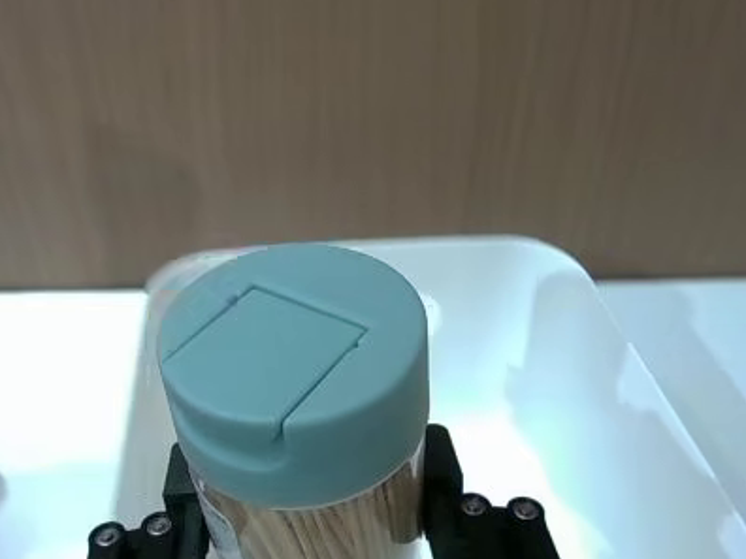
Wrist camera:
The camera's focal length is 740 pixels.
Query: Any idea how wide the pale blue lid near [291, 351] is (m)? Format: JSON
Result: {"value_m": 0.041}
